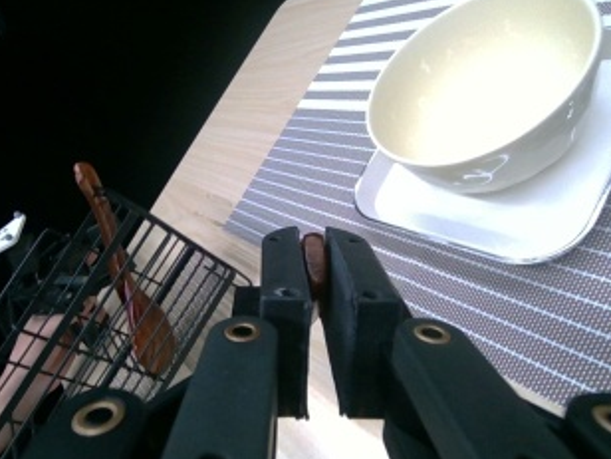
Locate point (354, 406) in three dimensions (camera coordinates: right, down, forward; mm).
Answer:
(9, 33, 80)

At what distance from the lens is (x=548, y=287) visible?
0.765ft

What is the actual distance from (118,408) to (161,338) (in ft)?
0.99

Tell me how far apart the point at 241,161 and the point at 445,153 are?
0.838 feet

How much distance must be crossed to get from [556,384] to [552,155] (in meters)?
0.12

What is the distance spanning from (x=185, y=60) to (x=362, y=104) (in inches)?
35.38

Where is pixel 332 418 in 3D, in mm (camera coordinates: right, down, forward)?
(16, 117, 270)

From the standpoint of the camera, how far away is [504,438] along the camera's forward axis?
5.1 centimetres

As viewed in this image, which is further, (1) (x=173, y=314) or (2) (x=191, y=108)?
(2) (x=191, y=108)

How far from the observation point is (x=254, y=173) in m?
0.46

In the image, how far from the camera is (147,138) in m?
1.12

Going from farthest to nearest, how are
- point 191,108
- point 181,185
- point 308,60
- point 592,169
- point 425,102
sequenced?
point 191,108 > point 181,185 > point 308,60 > point 425,102 > point 592,169

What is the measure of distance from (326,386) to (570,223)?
17.0 centimetres

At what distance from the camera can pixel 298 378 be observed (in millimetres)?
79

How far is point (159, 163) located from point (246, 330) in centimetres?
117.1

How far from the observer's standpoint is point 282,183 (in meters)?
0.42

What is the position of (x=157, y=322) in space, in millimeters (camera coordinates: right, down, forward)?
(-119, 75, 337)

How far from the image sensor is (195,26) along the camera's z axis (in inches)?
44.85

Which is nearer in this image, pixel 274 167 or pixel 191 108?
pixel 274 167

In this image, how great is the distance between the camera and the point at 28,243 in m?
0.43

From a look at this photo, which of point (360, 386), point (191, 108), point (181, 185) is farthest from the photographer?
point (191, 108)

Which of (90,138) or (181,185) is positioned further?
(90,138)

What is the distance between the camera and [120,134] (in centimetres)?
107.7
